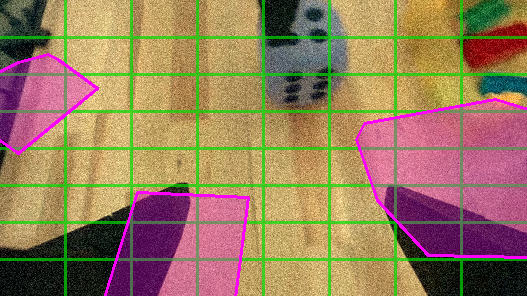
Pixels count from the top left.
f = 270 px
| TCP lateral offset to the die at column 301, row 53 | 2.2cm right. |
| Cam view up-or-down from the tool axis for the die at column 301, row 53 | Up. |
